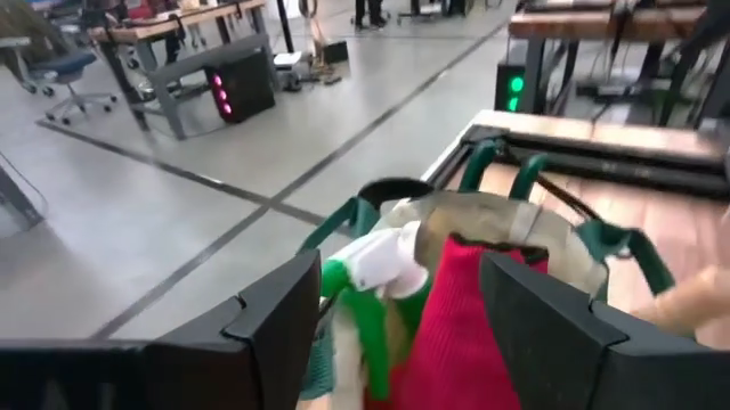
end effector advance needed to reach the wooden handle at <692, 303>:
3 cm
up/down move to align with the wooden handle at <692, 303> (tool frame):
Down: 3 cm
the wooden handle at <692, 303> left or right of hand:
Right
